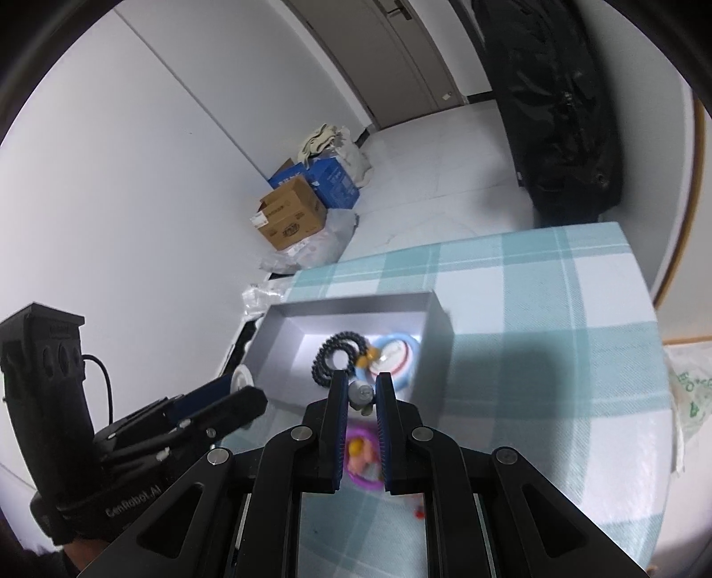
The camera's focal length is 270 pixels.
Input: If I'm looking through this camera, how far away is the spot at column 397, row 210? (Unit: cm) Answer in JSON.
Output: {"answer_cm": 117.6}
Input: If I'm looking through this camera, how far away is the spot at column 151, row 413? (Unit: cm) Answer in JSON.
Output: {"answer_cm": 13.2}
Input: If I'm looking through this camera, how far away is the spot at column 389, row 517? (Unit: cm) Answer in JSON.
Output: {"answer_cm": 15.7}
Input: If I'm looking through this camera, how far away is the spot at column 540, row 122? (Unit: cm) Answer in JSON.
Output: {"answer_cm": 23.8}
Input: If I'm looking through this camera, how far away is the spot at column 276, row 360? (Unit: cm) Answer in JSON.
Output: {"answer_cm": 28.4}
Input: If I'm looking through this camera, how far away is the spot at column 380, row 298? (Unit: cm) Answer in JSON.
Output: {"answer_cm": 21.4}
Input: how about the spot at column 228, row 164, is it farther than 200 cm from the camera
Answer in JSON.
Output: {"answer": false}
